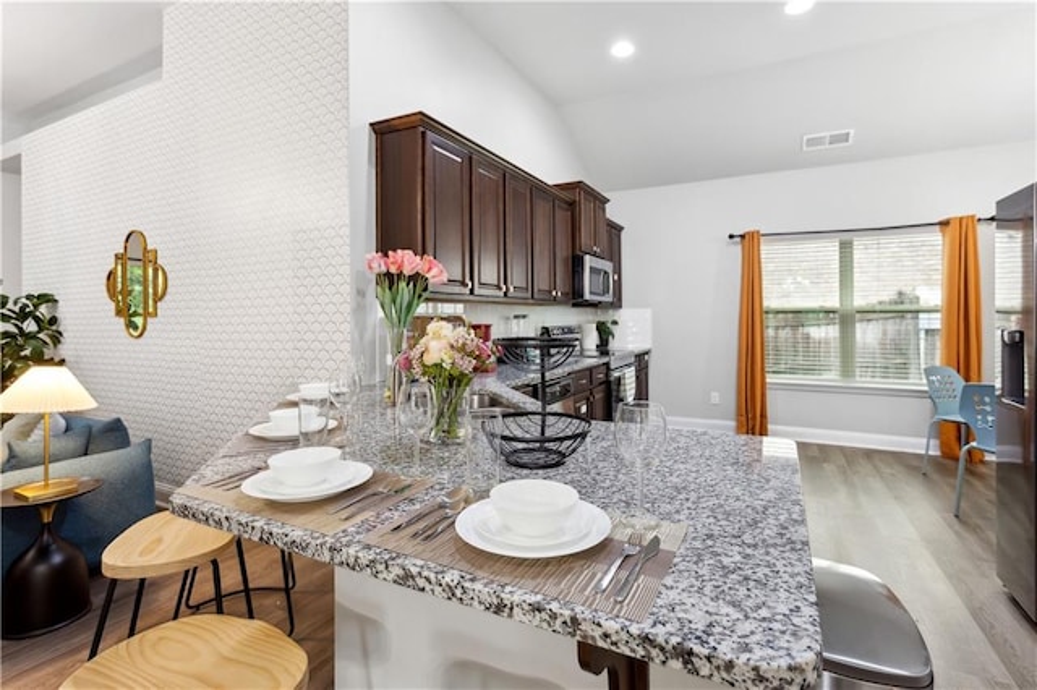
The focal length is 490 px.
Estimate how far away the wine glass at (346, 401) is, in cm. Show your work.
Endpoints: (345, 362), (345, 440)
Real size ≈ 24.9 cm
Apparent size = 440 − 362 = 78 px
Depth = focal length × real size ÷ apparent size = 490 × 24.9 ÷ 78 = 156.4 cm
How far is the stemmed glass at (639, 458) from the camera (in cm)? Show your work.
Endpoints: (640, 400), (640, 532)
Real size ≈ 25.2 cm
Apparent size = 532 − 400 = 132 px
Depth = focal length × real size ÷ apparent size = 490 × 25.2 ÷ 132 = 93.5 cm
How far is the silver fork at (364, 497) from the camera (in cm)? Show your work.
Endpoints: (331, 511), (410, 482)
Real size ≈ 17.1 cm
Apparent size = √((410 − 331)² + (511 − 482)²) = 84 px
Depth = focal length × real size ÷ apparent size = 490 × 17.1 ÷ 84 = 99.8 cm
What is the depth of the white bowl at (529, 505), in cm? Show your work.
Endpoints: (489, 500), (580, 500)
Real size ≈ 13.6 cm
Apparent size = 580 − 489 = 91 px
Depth = focal length × real size ÷ apparent size = 490 × 13.6 ÷ 91 = 73.2 cm
